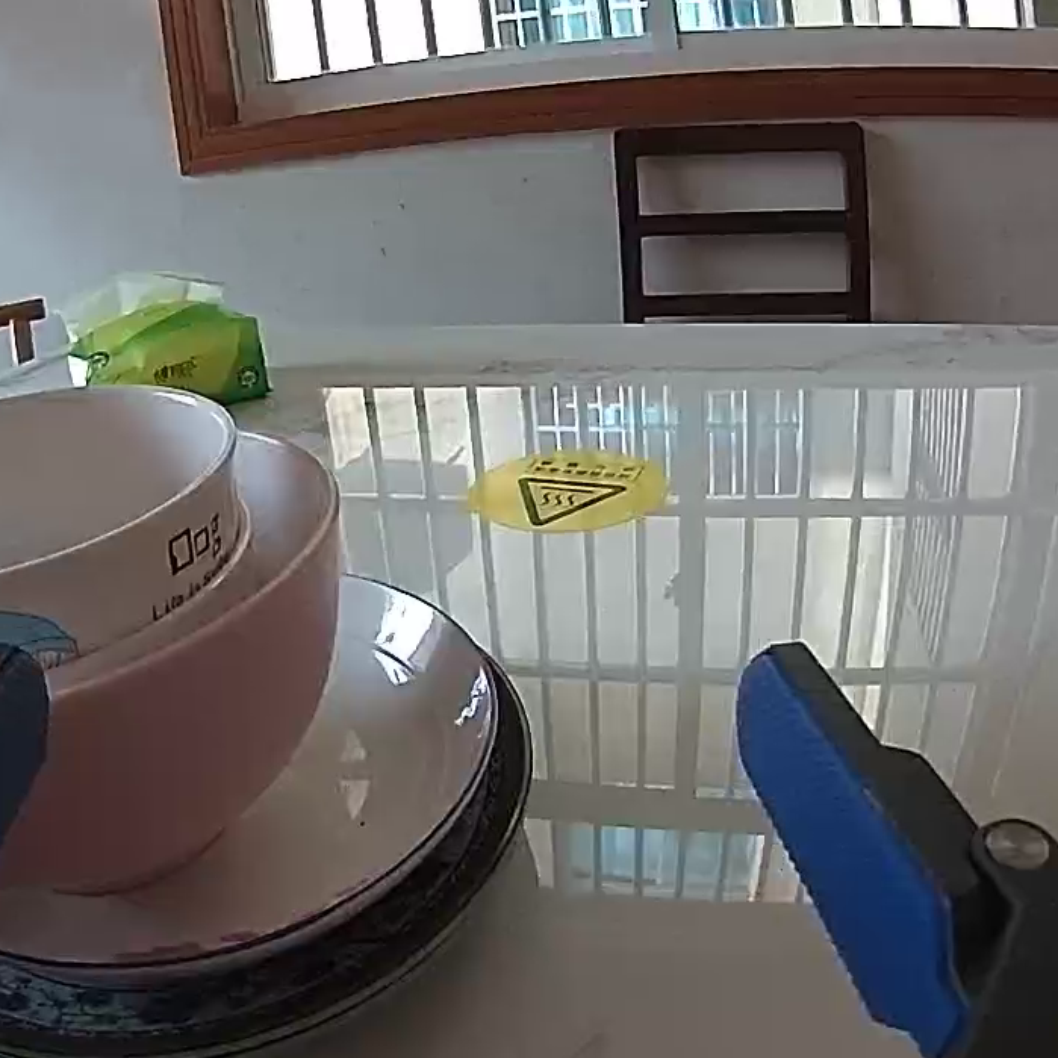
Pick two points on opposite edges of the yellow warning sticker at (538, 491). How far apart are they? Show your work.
Actual size: about 9.7 cm
Endpoints: (466, 491), (668, 491)
Size in pixels = 668 - 466 = 202 px
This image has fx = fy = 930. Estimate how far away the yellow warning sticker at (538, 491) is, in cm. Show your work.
Distance from the camera = focal length * actual size / size in pixels = 930 * 9.7 / 202 = 44.7 cm
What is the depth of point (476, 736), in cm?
20.6
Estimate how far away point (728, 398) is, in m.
0.533
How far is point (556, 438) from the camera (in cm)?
51.0
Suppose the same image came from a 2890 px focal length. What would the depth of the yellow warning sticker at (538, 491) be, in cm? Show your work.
Distance from the camera = focal length * actual size / size in pixels = 2890 * 9.7 / 202 = 138.8 cm
